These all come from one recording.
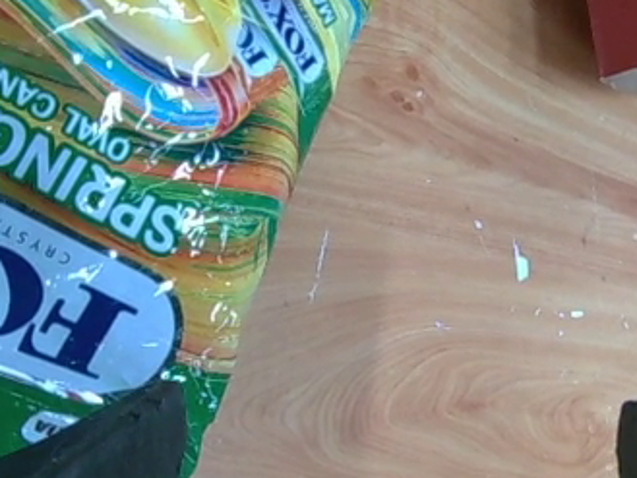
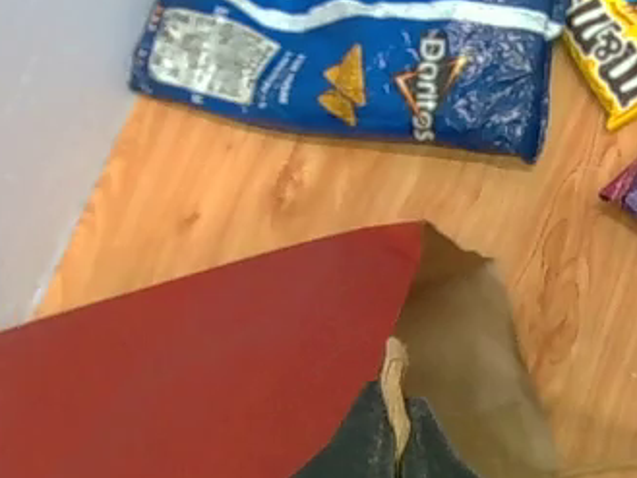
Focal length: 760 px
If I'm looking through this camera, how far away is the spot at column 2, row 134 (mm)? About 494 millimeters.
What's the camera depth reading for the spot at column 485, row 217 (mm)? About 436 millimeters.
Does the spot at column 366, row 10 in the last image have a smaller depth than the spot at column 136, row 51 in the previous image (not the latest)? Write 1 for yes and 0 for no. 0
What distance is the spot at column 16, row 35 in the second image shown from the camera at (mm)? About 491 millimeters.
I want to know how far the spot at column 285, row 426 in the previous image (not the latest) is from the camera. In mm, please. About 221 millimeters.
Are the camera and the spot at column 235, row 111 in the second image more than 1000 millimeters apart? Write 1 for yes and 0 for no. 0
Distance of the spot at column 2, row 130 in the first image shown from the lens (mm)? About 157 millimeters.
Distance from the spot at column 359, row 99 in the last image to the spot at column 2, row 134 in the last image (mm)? About 221 millimeters.
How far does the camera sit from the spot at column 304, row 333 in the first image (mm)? About 225 millimeters.
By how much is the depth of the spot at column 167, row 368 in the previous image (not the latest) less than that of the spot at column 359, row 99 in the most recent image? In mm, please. 278 millimeters.
